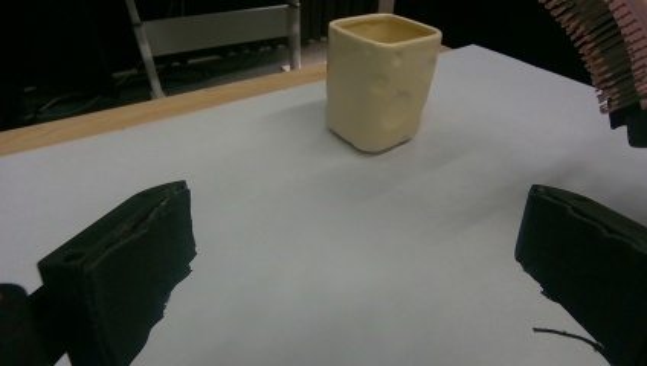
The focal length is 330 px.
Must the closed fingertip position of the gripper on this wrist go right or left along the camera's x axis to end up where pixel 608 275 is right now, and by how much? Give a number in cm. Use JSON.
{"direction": "right", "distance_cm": 4.8}

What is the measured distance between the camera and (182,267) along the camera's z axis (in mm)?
83

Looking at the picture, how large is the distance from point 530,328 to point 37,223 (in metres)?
0.36

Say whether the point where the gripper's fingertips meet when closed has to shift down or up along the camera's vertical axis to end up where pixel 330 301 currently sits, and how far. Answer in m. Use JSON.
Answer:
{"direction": "down", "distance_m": 0.068}

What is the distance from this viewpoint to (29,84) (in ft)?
4.45

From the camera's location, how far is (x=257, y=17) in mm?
1633

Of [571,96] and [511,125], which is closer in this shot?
[511,125]

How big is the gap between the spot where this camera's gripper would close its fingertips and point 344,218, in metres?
0.16

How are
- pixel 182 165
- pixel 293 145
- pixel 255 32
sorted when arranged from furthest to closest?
pixel 255 32 → pixel 293 145 → pixel 182 165

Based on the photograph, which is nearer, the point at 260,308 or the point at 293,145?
the point at 260,308

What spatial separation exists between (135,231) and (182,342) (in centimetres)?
15.5

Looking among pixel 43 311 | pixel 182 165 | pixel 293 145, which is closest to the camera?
pixel 43 311

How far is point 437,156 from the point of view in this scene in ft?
1.12

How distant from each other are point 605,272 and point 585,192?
0.988ft

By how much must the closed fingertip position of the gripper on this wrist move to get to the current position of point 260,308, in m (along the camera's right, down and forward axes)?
(-0.049, 0.071, 0.094)

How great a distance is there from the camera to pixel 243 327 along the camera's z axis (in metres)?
0.20

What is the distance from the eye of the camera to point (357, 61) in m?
0.28

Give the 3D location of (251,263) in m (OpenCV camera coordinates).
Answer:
(-0.051, 0.056, 0.234)

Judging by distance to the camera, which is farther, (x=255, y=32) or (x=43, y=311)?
(x=255, y=32)

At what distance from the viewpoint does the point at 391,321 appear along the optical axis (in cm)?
20.5

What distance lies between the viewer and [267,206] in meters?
0.28

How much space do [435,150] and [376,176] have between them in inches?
3.23

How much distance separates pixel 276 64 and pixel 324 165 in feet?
6.26

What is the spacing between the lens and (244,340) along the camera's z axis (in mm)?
192

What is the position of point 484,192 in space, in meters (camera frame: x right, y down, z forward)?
(0.146, 0.008, 0.299)

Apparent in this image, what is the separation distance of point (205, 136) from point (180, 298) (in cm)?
19.1

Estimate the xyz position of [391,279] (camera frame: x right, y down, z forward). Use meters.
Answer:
(0.047, 0.066, 0.228)
